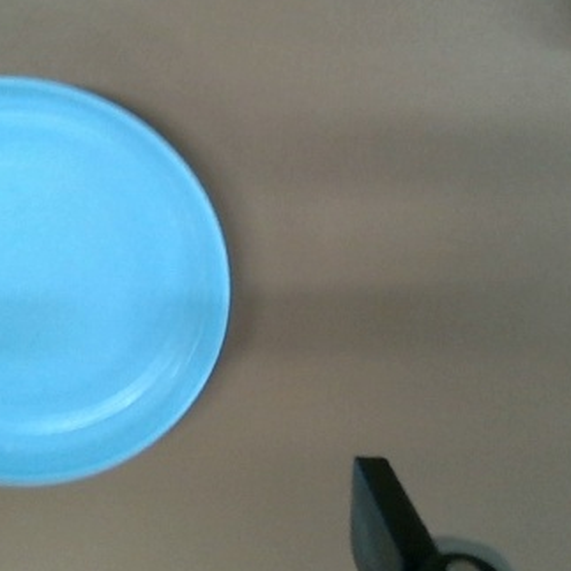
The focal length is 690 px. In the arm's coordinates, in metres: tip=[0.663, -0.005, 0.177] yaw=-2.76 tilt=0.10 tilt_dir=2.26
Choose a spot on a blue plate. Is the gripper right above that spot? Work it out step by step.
Blue plate: at (11, 266)
Going straight down, the gripper lands at: (165, 273)
Offset right in the image ≈ -0.075 m
Offset up in the image ≈ 0.004 m
Image right, in the arm's axes = (cos(yaw), sin(yaw)) = (cos(-2.76), sin(-2.76)) = (-0.928, -0.372)
Image up, in the arm's axes = (-sin(yaw), cos(yaw)) = (0.372, -0.928)
Move = offset right × image right + offset up × image up = -0.075 × (-0.928, -0.372) + 0.004 × (0.372, -0.928) = (0.071, 0.024) m
Target = tip + move = (0.663, -0.005) + (0.071, 0.024) = (0.734, 0.019) m
Distance to move = √(0.071² + 0.024²) = 0.075 m
Lined up (within 0.02 m)? 0.075 ≥ 0.02, so no
